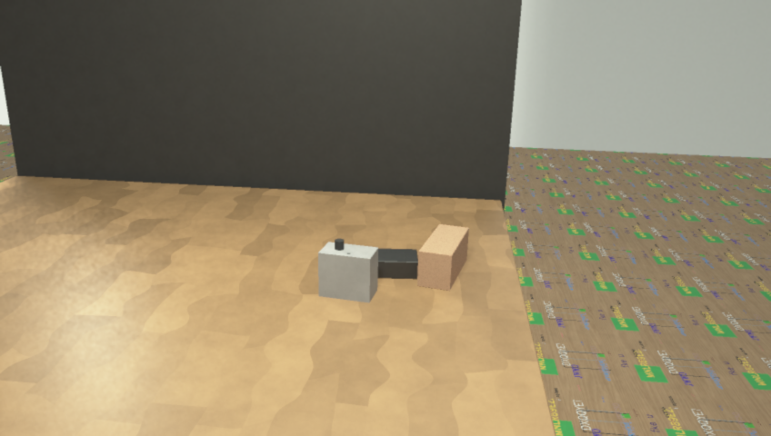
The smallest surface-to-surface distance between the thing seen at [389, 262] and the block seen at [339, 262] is 36 millimeters.
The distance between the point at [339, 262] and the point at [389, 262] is 103 millimeters.
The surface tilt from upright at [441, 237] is 90°.
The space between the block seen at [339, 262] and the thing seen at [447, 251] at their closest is 59 millimeters.
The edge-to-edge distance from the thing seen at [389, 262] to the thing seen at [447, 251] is 5 millimeters.
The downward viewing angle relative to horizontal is 19°.
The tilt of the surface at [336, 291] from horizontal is 90°.
